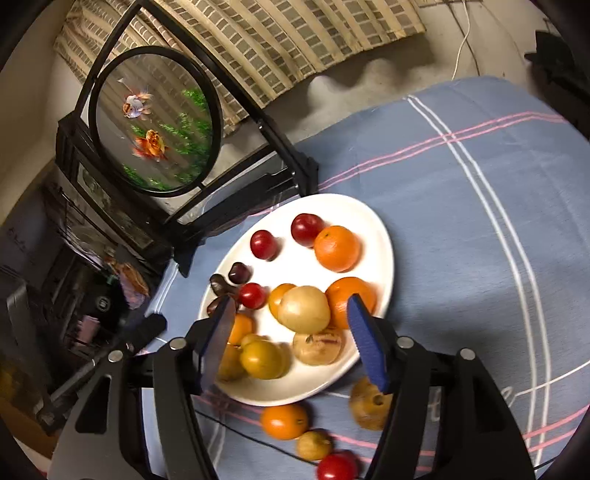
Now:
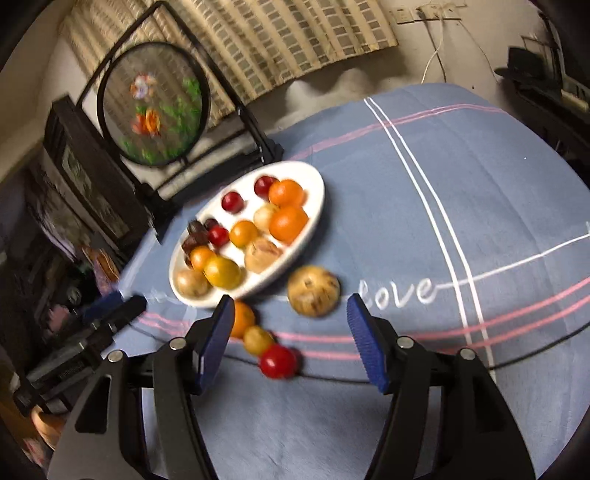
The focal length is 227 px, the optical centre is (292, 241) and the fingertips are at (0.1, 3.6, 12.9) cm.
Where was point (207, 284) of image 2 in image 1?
[243, 370]
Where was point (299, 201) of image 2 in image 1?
[355, 258]
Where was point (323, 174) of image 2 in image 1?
[380, 211]
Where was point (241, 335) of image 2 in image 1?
[291, 437]
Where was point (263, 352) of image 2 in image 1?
[318, 460]
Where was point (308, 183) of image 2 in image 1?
[363, 228]
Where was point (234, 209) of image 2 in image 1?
[266, 254]
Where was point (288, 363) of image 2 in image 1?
[349, 476]
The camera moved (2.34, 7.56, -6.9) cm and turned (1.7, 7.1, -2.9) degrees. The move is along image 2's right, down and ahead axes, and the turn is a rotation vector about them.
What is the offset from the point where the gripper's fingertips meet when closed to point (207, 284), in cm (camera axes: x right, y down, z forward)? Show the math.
Same point in image 1: (243, 370)
Lens distortion: too large to triangulate
Depth by eye ≈ 26.6 cm
Right of the camera ≈ -10.6 cm
Down from the camera ≈ 5.4 cm
From the fingertips = (right, down, depth) - fingertips = (-10.6, 5.4, 26.6) - (0.1, 3.6, 12.9) = (-10.7, 1.8, 13.7) cm
Between the fingers? no
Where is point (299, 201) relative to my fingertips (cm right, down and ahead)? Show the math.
Same point in image 1: (355, 258)
Lens distortion: small
Without the rotation = (355, 258) rotated by (-1.7, -7.1, 2.9) degrees = (325, 267)
Shift in y = 267 - 201 = 66 px
Pixels from centre = 267 - 241 = 26 px
Depth = (focal length * move down - pixels from centre * move ahead) / shift = (227 * 7.56 - 26 * (-6.9)) / 66 = (1716.12 - (-179.4)) / 66 = 1895.52 / 66 = 28.7 cm
Right of the camera = (x - centre x) * depth / focal length = (299 - 292) * 28.7 / 227 = 0.9 cm
Down from the camera = (y - centre y) * depth / focal length = (201 - 241) * 28.7 / 227 = -5.1 cm
From the fingertips = (right, down, depth) - fingertips = (0.9, -5.1, 28.7) - (0.1, 3.6, 12.9) = (0.8, -8.7, 15.8) cm
Between the fingers? no
